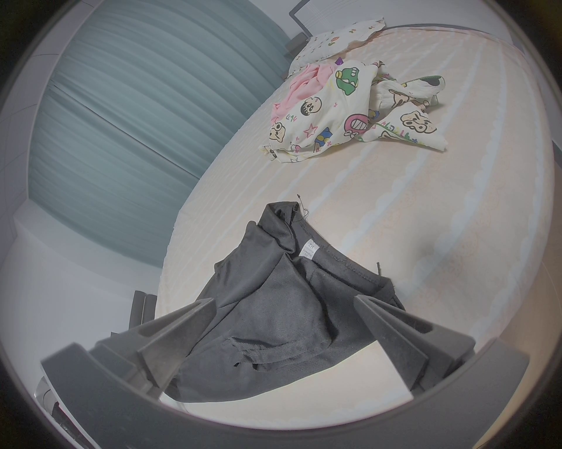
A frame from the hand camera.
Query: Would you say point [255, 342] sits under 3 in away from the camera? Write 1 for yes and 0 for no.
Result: 0
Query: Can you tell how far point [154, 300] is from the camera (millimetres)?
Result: 1507 mm.
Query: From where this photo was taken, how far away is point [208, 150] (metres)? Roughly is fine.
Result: 1.33 m.
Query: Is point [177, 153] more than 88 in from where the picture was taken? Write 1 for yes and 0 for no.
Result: 0
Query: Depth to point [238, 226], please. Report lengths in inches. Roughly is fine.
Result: 13 in.
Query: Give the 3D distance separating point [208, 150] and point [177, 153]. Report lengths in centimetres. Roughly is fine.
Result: 32 cm.
